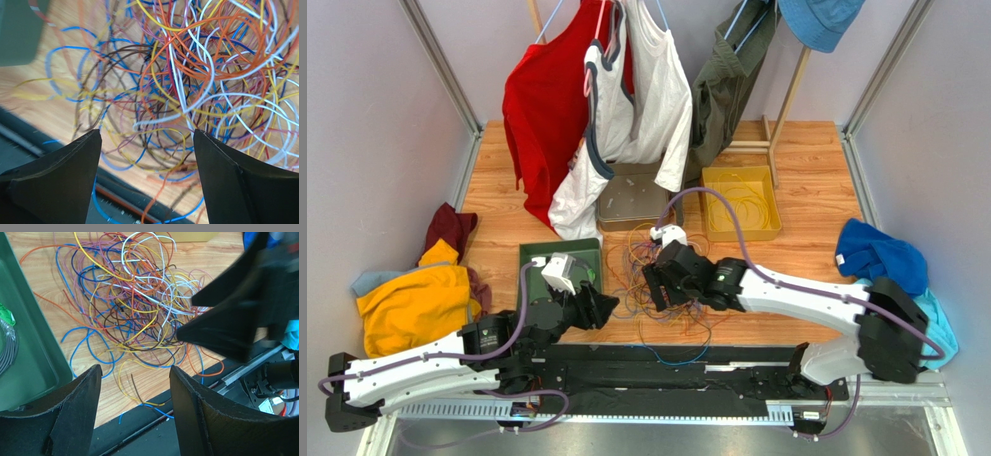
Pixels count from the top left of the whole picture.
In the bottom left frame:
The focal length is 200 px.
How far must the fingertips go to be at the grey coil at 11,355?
~15.6 cm
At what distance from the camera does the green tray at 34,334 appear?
~24.8 cm
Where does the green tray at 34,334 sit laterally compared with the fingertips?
12.5 cm to the left
